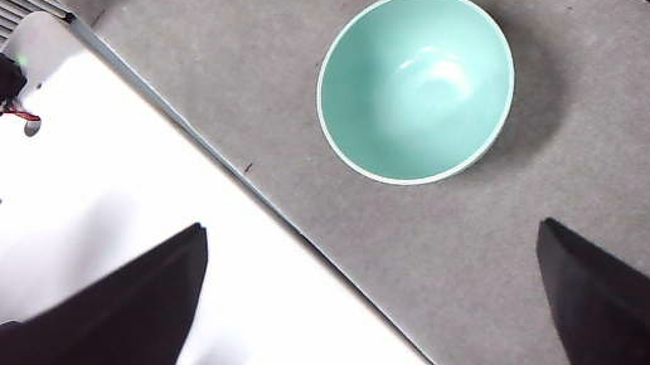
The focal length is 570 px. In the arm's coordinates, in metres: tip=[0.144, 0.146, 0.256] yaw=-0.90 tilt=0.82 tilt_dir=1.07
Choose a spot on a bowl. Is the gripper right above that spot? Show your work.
Bowl: at (417, 73)
Going straight down, the gripper lands at: (526, 294)
Error right in the picture ≈ -0.059 m
Error up in the picture ≈ 0.143 m
Picture right, in the arm's axes = (cos(yaw), sin(yaw)) = (cos(-0.90), sin(-0.90)) = (0.622, -0.783)
Picture up, in the arm's axes = (-sin(yaw), cos(yaw)) = (0.783, 0.622)
Move = error right * picture right + error up * picture up = -0.059 * (0.622, -0.783) + 0.143 * (0.783, 0.622) = (0.075, 0.135) m
Target = tip + move = (0.144, 0.146) + (0.075, 0.135) = (0.219, 0.281) m
Length of the move = sqrt(0.075^2 + 0.135^2) = 0.154 m
Lined up (within 0.02 m)? 0.154 >= 0.02, so no
